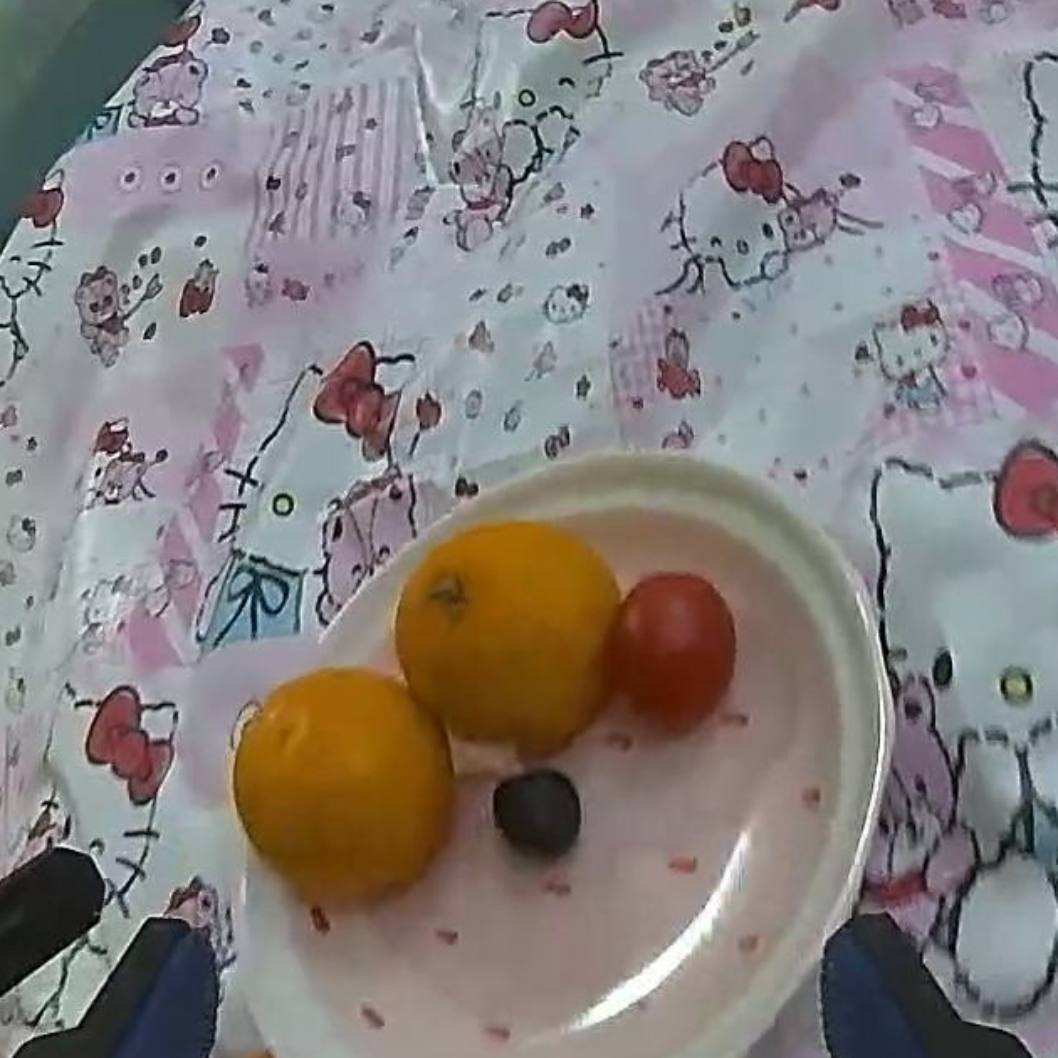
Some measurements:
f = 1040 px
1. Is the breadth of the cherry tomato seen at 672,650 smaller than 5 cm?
Yes.
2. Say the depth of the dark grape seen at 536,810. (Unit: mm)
267 mm.
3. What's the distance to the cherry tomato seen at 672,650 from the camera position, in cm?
25.6 cm.
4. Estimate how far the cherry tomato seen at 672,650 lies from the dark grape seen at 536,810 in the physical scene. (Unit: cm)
5.4 cm.
